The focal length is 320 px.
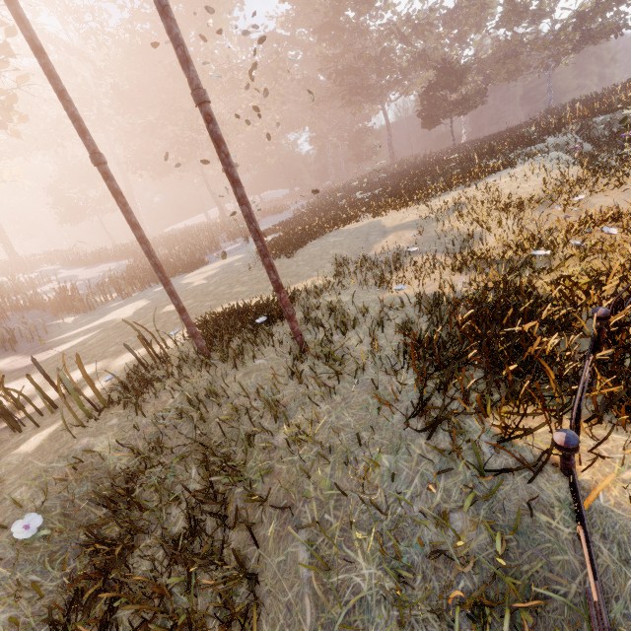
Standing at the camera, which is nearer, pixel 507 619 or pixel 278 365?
pixel 507 619

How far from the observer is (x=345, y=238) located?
13.4m

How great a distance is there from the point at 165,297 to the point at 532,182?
49.9ft

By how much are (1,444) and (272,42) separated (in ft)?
247

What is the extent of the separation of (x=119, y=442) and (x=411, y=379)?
440 cm

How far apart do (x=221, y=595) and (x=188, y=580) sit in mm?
366

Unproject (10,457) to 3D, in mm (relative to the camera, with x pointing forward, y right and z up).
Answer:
(5496, -5316, -2482)

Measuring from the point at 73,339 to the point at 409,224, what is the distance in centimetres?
1404

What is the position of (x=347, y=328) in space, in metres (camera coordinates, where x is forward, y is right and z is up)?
(5.59, 0.57, -0.24)

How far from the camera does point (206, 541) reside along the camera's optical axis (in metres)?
3.29

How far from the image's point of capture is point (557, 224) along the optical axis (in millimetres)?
7875

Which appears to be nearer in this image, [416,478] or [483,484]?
[483,484]

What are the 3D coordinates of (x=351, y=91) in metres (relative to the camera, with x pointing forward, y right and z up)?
(40.94, 4.67, 29.10)

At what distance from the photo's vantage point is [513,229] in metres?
7.91

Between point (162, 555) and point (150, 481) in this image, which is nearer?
point (162, 555)

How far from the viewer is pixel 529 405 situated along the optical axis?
3.24m

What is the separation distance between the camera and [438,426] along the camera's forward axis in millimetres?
3254

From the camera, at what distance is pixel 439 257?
8.84 m

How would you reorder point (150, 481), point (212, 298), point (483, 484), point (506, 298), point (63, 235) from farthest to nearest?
point (63, 235) → point (212, 298) → point (506, 298) → point (150, 481) → point (483, 484)

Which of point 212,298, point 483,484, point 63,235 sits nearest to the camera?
point 483,484

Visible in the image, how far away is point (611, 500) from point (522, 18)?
196 feet

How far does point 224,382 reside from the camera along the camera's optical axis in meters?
4.94

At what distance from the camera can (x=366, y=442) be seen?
3.41 meters
